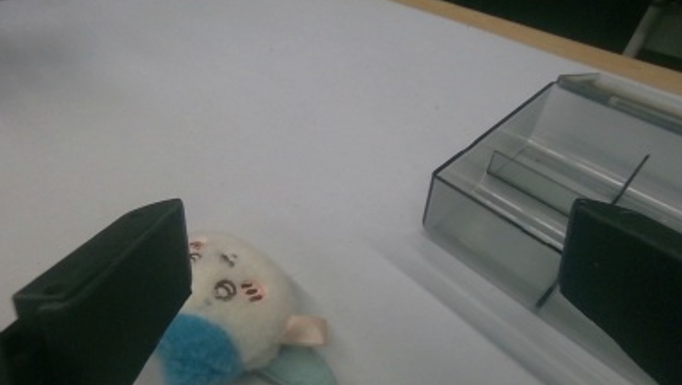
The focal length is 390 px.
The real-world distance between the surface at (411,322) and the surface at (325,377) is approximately 4 cm.
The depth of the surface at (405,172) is 23 cm.
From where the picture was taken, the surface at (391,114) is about 28 cm away.
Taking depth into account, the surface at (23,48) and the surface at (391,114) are 33 cm apart.
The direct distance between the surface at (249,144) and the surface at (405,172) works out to 10 cm.
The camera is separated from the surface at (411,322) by 17 cm.
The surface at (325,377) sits 15 cm from the camera.
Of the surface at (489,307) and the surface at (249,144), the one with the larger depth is the surface at (249,144).
